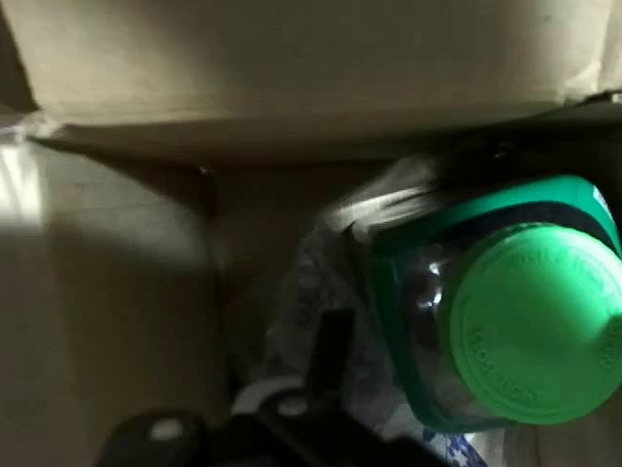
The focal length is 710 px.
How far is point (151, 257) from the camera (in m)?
0.224
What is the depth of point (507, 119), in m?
0.197
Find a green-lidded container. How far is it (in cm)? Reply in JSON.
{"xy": [502, 290], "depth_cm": 20.1}
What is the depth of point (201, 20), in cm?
13.9
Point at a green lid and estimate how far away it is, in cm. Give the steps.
Position in the image: (541, 310)
Edge pixels: (500, 414), (581, 231)
Size in pixels = √((581 − 500)² + (414 − 231)²) = 200 px
Actual size ≈ 5.8 cm
Depth = focal length × actual size ÷ size in pixels = 710 × 5.8 ÷ 200 = 20.6 cm
